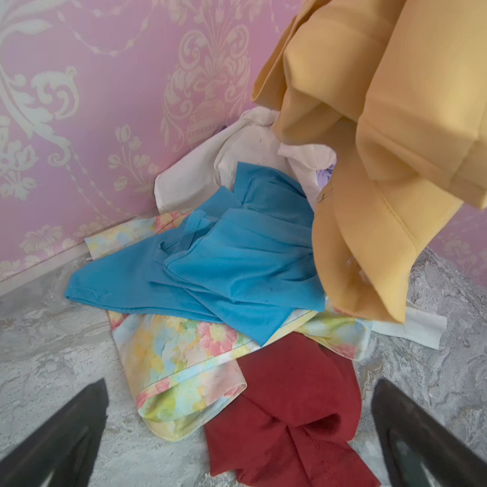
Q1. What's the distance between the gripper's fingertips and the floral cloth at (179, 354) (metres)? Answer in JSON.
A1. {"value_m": 0.202}

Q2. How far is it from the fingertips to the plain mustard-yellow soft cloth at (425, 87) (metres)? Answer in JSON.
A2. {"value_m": 0.138}

